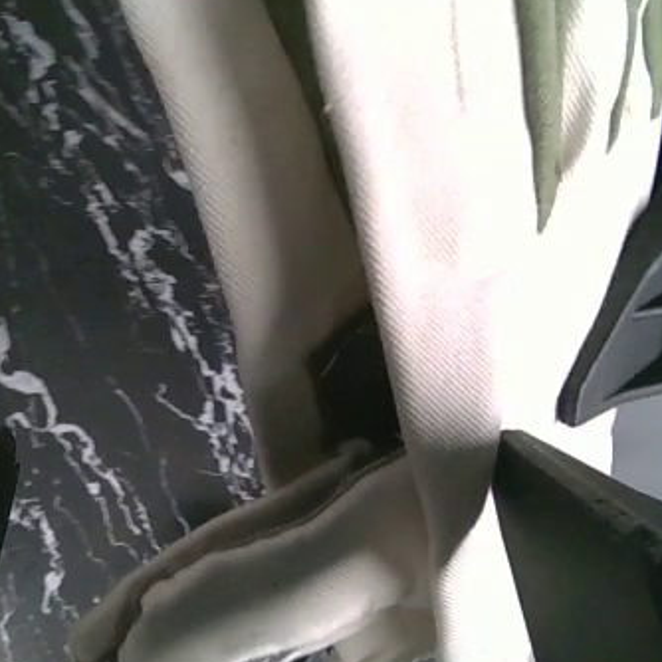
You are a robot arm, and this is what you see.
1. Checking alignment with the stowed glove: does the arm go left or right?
Right.
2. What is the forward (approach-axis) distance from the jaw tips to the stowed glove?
Approx. 1.0 cm.
